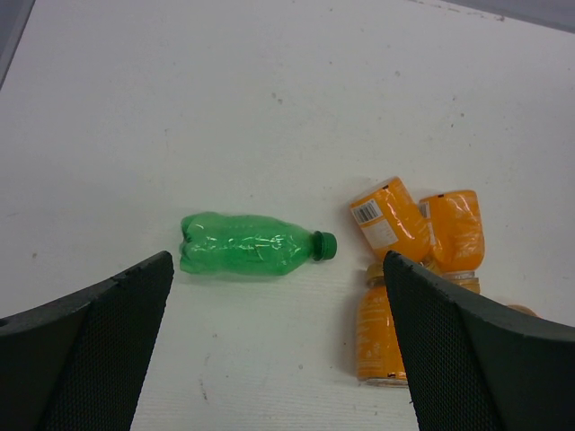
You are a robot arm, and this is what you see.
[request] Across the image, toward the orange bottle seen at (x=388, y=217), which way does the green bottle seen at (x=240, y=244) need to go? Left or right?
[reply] right
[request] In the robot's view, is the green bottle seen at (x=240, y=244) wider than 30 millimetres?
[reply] yes
